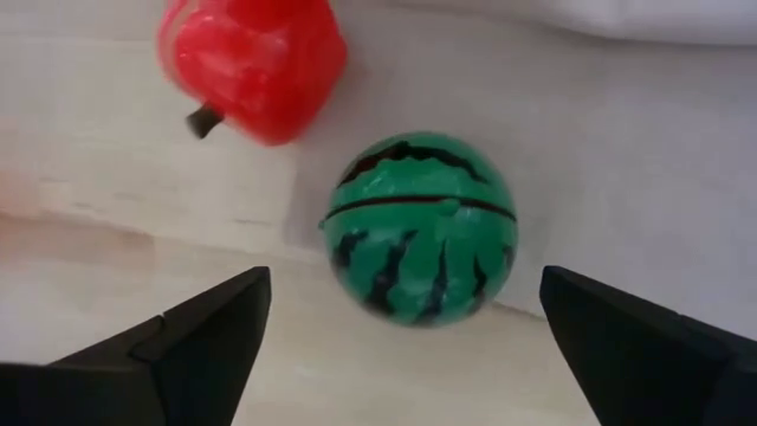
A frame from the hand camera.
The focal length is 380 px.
<question>Wider than 1 in? I mean the green striped watermelon ball. Answer yes or no.</question>
<answer>Yes</answer>
<question>How far does the green striped watermelon ball lie from the point of view of this shot (inches)? No need to be exact. Just the number.</question>
<answer>4</answer>
<question>What's the range from the camera to the red apple (inches)? No need to be exact. Just the number.</question>
<answer>5</answer>
